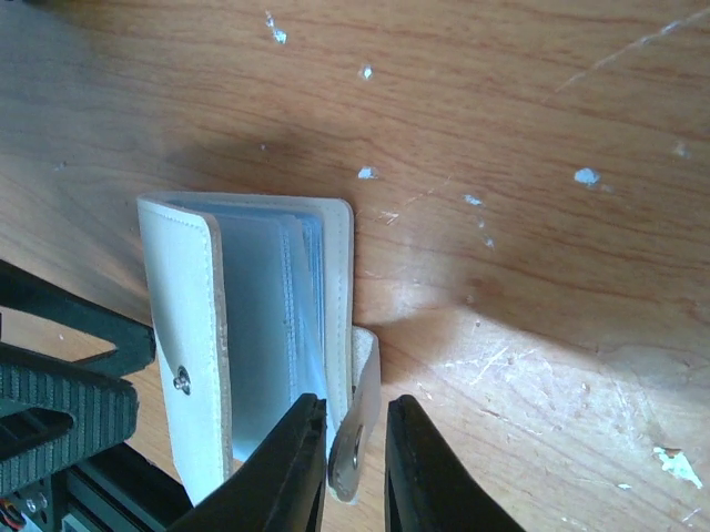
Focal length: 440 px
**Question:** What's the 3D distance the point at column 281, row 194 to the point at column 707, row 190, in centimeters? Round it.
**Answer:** I get 11 cm.

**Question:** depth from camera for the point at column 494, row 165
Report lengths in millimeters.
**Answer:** Estimated at 110 mm.

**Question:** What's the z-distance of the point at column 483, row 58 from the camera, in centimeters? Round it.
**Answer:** Somewhere near 11 cm.

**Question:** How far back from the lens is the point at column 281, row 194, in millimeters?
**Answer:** Roughly 143 mm from the viewpoint.

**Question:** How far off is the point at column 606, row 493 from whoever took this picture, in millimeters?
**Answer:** 117 mm, roughly.

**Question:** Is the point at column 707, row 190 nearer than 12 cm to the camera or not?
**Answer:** yep

